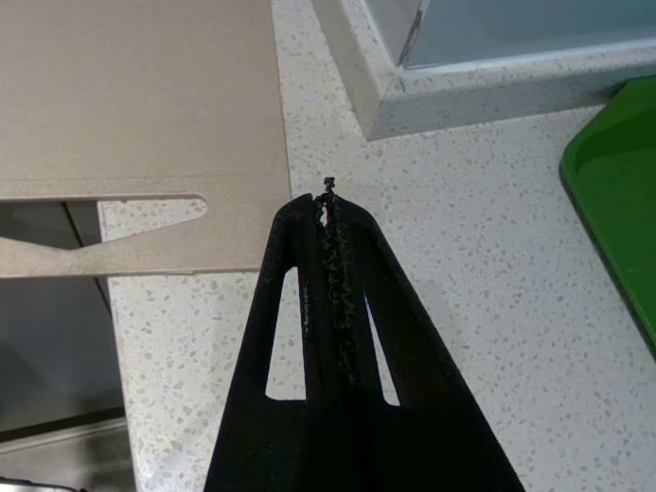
Input: The point at (598, 342) — depth, in cm?
Output: 34.4
Input: Camera distance of the point at (418, 201), in cm?
Output: 37.2
Input: Could you estimate how far the point at (155, 11) is from the camera, in cm?
Output: 41.3
Input: What's the distance from my viewpoint to the point at (532, 432), in cm?
Output: 31.3
Input: checking depth order, the point at (246, 53) or the point at (604, 481) nearer the camera?
Output: point at (604, 481)
Input: Guess how far the point at (140, 353) is from the lens. Use cm.
Output: 29.7
Input: In the actual world, the point at (598, 342) is how far from the point at (246, 53), in cm?
Output: 27.8
